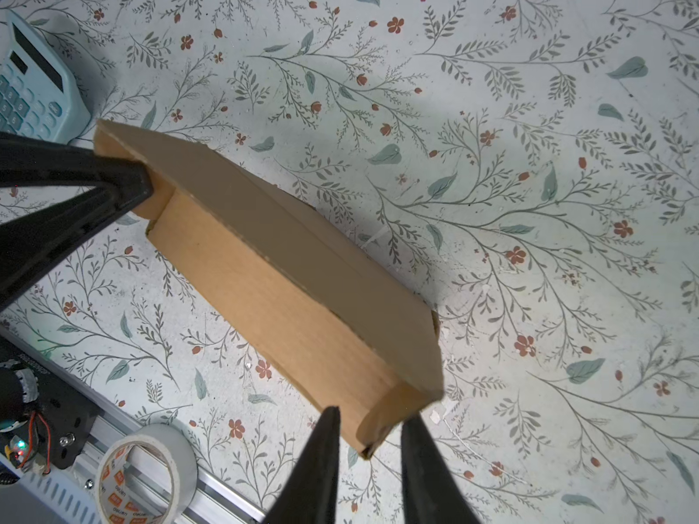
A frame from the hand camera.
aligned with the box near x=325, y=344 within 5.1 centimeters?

yep

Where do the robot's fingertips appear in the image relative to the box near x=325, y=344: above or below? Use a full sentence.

The robot's fingertips appear below the box near x=325, y=344 in the image.

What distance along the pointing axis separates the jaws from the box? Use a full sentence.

Moving straight along its axis, the tool tip reaches the level of the box after 3.9 centimeters.

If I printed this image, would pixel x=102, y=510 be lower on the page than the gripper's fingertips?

Yep.

